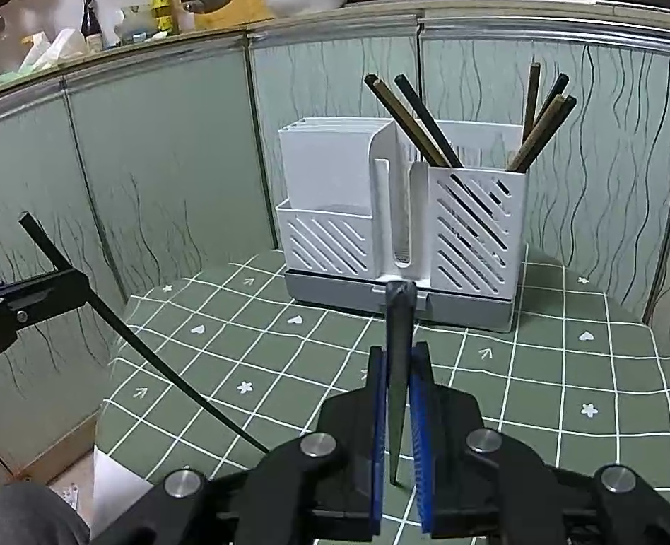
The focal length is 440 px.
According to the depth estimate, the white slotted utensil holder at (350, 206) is 414 mm from the camera.
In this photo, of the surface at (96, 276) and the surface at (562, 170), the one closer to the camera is the surface at (562, 170).
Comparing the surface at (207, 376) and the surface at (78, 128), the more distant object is the surface at (78, 128).
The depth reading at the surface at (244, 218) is 1073 mm.
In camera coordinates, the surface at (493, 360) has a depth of 364 mm.
